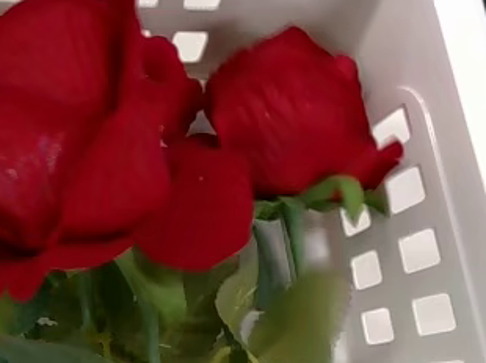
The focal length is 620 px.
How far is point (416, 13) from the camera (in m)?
0.235
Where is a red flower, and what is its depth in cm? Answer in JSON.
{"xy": [292, 115], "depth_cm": 18.2}
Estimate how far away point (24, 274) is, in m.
0.140
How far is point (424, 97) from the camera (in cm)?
23.5
